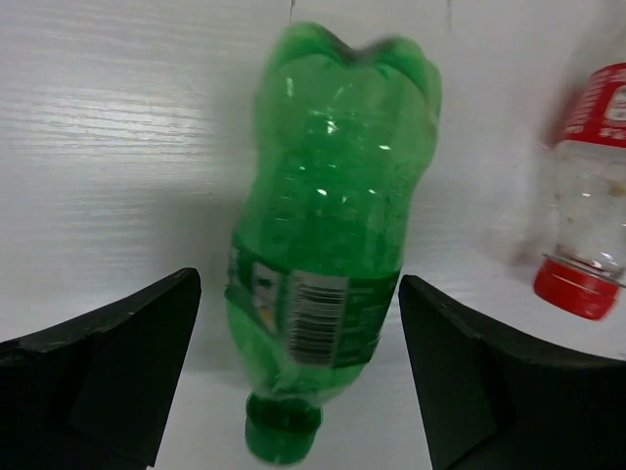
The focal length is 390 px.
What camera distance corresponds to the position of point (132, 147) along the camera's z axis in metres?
0.15

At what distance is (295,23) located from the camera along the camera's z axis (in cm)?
14.8

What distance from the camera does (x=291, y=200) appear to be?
11.7 cm

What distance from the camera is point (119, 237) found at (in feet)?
0.52

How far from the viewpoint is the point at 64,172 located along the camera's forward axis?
0.483 feet

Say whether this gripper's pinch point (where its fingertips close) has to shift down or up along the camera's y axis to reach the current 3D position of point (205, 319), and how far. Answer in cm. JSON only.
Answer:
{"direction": "down", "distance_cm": 2.0}

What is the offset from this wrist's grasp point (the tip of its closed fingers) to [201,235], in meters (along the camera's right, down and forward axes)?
(-0.041, -0.018, 0.013)

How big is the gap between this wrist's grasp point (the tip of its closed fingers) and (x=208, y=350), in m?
0.06

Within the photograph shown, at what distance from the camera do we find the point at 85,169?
14.8 centimetres

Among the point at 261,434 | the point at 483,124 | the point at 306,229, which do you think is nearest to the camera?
the point at 306,229

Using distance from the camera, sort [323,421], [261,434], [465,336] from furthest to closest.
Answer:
1. [323,421]
2. [261,434]
3. [465,336]

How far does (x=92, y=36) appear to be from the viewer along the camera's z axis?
138 millimetres

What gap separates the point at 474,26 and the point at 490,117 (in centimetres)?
3.9

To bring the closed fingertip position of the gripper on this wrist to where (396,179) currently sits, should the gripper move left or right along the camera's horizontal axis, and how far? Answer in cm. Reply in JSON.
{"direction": "right", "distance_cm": 3.3}

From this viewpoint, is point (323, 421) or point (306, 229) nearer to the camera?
point (306, 229)

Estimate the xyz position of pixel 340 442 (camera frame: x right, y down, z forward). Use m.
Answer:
(0.015, 0.108, 0.203)

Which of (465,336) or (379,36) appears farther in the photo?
(379,36)

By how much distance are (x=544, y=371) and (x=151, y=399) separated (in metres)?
0.10

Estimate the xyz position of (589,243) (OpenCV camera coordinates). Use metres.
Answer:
(0.113, 0.002, 0.155)

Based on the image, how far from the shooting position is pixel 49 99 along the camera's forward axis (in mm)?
140

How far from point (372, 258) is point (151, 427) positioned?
0.265 ft

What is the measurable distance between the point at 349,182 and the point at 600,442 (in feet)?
0.27

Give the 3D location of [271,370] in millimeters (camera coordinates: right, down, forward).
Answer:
(-14, 45, 132)

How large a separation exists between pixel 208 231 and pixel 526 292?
0.16 meters

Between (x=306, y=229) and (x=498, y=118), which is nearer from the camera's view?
(x=306, y=229)

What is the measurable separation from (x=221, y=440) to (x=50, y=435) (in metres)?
0.14

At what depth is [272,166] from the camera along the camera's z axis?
124mm
